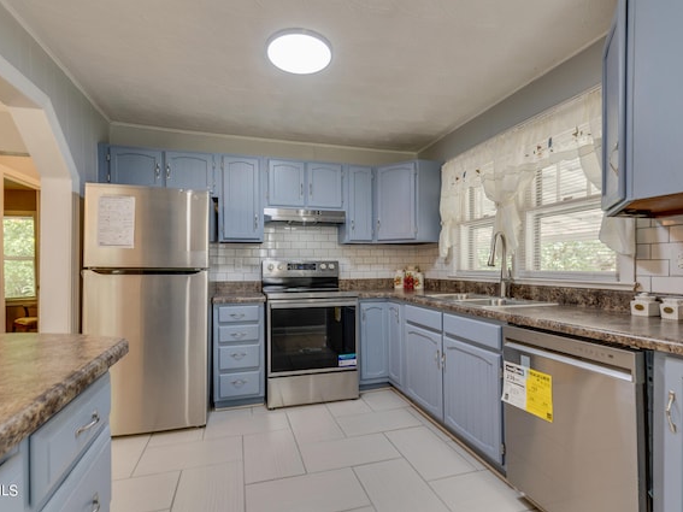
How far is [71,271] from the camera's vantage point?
2.34 m

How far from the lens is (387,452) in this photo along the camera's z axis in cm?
214

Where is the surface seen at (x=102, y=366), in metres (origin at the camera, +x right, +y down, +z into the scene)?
(-0.62, 0.29, 0.89)

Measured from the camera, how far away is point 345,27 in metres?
1.84

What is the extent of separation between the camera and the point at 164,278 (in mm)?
2430

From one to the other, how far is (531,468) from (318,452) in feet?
3.88

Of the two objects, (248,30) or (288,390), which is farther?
(288,390)

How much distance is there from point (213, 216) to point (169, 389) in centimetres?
143

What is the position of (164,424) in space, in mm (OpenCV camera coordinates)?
(-1246, 1188, 2435)

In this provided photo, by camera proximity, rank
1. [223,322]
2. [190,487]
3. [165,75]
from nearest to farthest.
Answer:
[190,487], [165,75], [223,322]

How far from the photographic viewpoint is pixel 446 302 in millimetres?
2296

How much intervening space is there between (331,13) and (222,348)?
2395 millimetres

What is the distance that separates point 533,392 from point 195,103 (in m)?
2.95

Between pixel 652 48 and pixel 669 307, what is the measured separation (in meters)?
1.06

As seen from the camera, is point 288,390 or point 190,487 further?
point 288,390

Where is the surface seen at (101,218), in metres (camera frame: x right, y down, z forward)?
(-1.61, -0.25, 2.33)

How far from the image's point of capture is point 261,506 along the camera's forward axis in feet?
5.49

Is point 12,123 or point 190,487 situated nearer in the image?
point 190,487

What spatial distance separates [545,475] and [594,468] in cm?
28

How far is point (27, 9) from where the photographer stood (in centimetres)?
171

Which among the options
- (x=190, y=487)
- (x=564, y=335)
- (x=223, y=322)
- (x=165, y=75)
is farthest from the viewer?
(x=223, y=322)

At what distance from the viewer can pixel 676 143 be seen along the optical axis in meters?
1.21

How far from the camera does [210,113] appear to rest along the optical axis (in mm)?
2915
